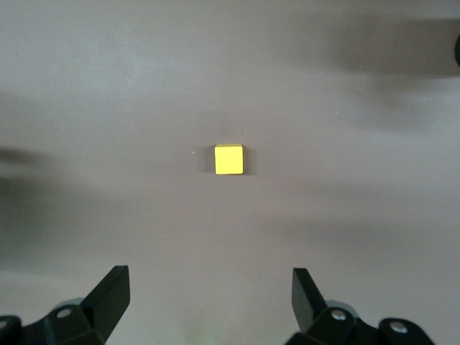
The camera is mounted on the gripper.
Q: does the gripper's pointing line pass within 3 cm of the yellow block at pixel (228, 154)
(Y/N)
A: N
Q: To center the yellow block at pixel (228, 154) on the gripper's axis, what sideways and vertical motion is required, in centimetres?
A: Move 0.9 cm to the right and 5.5 cm up.
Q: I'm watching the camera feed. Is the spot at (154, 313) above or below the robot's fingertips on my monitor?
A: In the photo, the spot at (154, 313) is below the robot's fingertips.
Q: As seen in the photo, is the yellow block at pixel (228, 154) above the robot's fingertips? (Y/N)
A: Y.
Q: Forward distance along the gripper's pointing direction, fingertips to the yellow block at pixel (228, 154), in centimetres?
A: Roughly 34.7 cm ahead of the tips.
